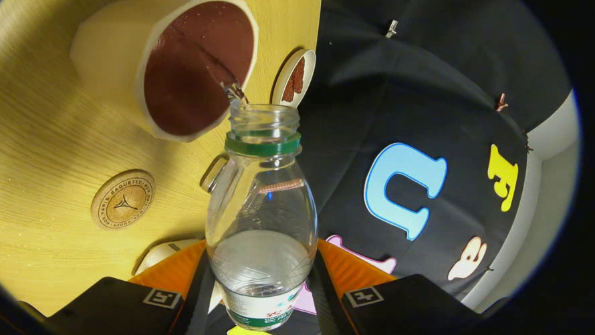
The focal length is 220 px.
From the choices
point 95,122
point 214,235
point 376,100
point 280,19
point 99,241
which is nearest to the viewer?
point 214,235

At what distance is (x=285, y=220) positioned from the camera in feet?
0.324

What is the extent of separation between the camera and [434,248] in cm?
64.1

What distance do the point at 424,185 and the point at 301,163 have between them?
0.457m

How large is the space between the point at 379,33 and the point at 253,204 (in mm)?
1073

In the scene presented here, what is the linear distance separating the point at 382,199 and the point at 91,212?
0.725m

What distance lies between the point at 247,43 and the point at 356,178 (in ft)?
2.115

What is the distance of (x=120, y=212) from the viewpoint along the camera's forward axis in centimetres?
20.0

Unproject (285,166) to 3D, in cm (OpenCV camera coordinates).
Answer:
(-0.5, 0.0, 9.8)

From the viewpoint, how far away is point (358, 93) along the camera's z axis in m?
0.792

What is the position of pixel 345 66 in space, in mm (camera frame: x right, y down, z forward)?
(221, -485, 832)

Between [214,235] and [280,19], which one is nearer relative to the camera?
[214,235]

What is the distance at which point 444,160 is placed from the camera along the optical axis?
0.719m

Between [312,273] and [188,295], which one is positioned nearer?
[188,295]

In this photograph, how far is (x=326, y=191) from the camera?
680mm

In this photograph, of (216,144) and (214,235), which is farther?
(216,144)

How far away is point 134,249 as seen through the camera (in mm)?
257

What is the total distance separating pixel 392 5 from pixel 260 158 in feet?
3.368

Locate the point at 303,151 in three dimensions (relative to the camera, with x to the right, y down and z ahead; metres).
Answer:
(0.021, -0.059, 0.713)

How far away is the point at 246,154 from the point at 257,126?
0.014 meters

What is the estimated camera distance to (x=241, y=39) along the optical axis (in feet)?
0.314

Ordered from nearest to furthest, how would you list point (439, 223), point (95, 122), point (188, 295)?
point (188, 295) < point (95, 122) < point (439, 223)

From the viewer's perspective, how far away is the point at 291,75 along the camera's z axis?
0.449m
